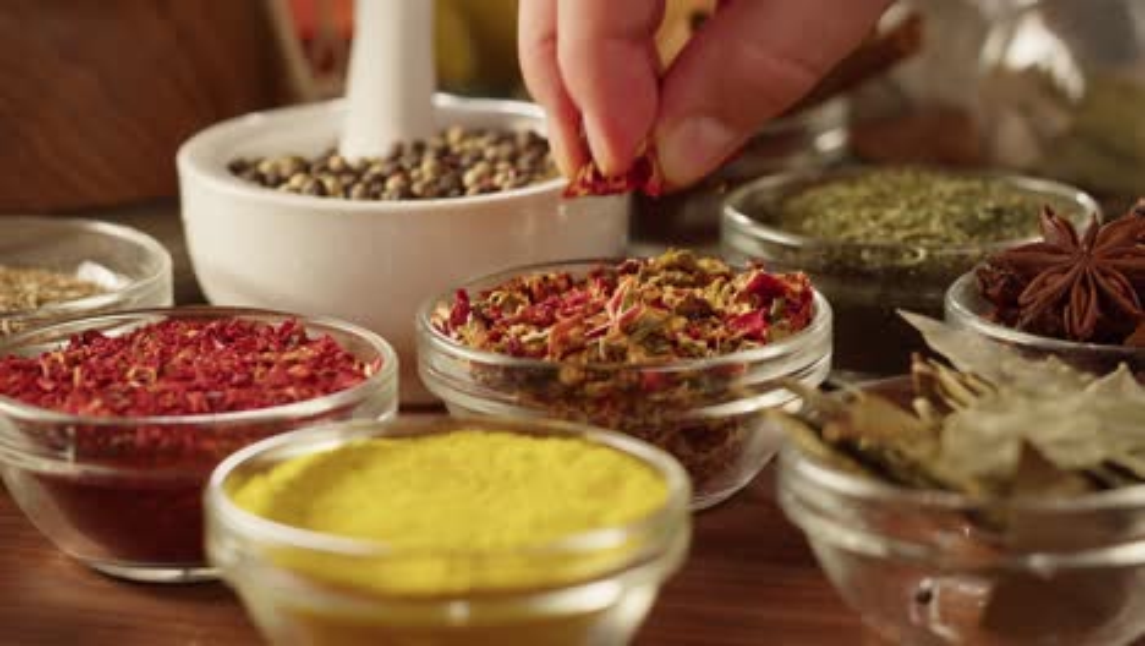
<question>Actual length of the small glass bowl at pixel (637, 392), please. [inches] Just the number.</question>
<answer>2.8</answer>
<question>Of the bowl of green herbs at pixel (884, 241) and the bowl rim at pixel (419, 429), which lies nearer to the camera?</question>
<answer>bowl rim</answer>
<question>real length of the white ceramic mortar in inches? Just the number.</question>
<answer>3.7</answer>
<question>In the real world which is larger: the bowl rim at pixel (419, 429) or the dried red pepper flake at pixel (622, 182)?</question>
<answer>bowl rim</answer>
